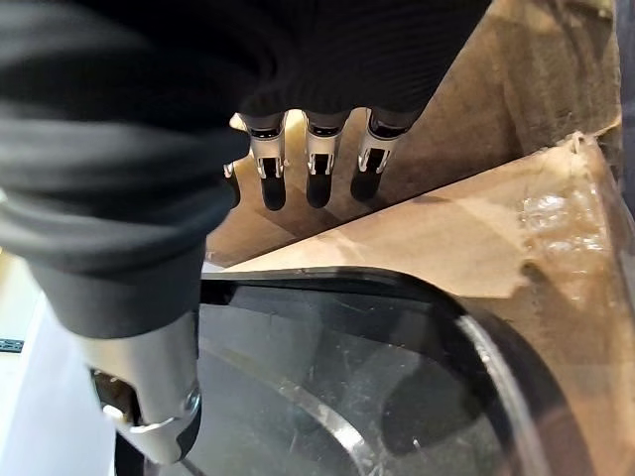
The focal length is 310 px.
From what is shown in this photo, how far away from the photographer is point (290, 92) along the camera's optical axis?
0.081 metres

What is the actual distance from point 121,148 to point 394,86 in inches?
2.74

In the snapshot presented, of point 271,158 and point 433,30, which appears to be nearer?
point 433,30

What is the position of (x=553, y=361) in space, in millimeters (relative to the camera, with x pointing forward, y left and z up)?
(83, -66, -29)

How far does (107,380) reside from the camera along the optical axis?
0.061m

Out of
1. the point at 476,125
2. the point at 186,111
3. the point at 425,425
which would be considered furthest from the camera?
the point at 476,125

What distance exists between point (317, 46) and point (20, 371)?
24.2 centimetres

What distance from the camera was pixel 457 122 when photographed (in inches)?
4.80

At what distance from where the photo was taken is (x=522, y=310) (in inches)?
3.56

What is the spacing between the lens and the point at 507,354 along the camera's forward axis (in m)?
0.069

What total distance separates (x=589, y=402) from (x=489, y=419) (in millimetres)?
33

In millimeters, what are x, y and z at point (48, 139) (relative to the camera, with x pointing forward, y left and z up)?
(41, 33, 15)

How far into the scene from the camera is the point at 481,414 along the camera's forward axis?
0.065m

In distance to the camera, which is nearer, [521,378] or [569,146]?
[521,378]

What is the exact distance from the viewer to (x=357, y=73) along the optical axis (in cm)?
7.5

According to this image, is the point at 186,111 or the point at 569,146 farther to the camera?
the point at 569,146

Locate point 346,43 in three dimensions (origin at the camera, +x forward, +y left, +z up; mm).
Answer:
(65, -9, 43)

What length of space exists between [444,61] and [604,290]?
0.070 meters

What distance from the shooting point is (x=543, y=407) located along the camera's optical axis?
0.065 m

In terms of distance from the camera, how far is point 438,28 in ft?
0.210

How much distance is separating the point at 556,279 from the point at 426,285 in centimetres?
4.1

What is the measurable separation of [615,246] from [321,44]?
89 millimetres

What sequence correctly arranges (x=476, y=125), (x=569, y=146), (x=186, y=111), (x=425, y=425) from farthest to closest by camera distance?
(x=476, y=125), (x=569, y=146), (x=425, y=425), (x=186, y=111)
